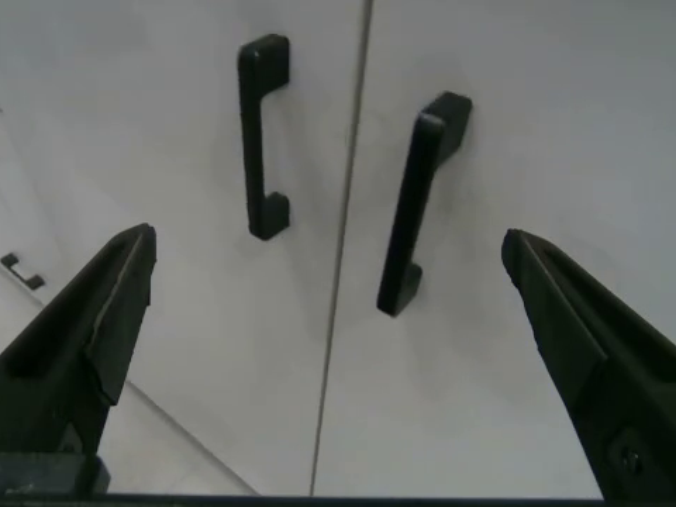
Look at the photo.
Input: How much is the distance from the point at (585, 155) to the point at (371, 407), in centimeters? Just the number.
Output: 21.5
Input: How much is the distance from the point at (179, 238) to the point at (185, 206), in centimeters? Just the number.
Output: 4.0
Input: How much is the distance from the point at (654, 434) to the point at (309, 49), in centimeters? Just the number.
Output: 17.5
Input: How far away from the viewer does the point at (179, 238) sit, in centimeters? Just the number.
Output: 35.2
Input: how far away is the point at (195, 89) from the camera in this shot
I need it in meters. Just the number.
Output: 0.250
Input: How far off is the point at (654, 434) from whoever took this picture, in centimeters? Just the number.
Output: 7.6
